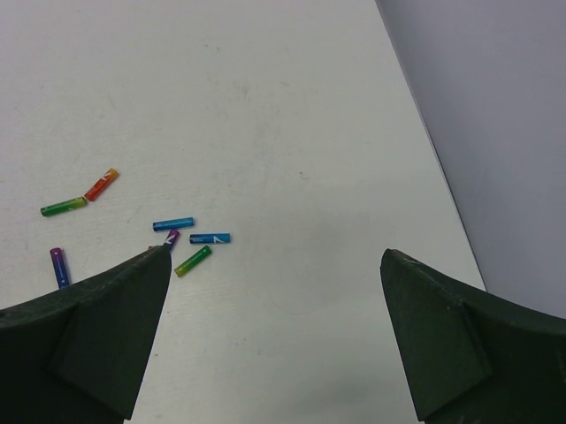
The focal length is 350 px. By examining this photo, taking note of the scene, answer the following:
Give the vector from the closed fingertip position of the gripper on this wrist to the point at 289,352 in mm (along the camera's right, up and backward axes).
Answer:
(12, -125, -205)

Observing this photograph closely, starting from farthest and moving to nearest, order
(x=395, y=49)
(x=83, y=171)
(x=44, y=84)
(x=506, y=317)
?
1. (x=395, y=49)
2. (x=44, y=84)
3. (x=83, y=171)
4. (x=506, y=317)

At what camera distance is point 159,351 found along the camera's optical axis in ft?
1.11

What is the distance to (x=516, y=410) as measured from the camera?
0.223 feet

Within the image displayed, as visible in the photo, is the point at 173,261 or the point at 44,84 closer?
the point at 173,261

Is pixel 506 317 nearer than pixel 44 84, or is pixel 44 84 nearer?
pixel 506 317

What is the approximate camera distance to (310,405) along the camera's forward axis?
33.9 cm

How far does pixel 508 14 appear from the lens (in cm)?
36.1

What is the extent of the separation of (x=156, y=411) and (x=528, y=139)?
0.46 m

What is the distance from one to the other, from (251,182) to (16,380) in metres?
0.36

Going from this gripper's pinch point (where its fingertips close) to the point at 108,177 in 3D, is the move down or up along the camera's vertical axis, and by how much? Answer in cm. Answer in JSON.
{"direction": "up", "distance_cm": 5.6}

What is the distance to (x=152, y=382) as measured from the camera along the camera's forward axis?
329mm

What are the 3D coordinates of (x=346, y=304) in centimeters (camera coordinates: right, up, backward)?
(7.1, -10.1, -37.7)

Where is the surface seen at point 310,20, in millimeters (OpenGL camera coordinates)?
(44, 283, -514)

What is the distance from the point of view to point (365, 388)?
35.1 cm

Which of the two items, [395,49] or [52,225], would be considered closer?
[52,225]

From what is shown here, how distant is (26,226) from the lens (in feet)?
1.19

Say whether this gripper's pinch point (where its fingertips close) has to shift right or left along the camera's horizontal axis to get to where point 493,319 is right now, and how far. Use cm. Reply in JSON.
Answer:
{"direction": "right", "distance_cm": 4.7}

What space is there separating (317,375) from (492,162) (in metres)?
0.32

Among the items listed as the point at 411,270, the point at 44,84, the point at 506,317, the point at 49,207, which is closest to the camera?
the point at 506,317

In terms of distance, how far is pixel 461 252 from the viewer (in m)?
0.41

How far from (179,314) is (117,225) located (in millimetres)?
119

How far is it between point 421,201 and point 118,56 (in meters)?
0.43

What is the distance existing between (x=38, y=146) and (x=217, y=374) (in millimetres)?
324

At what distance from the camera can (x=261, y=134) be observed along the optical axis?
17.18 inches

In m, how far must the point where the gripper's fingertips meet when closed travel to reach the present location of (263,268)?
0.23

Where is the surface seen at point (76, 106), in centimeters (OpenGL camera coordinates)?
(-24.8, 12.7, -41.8)
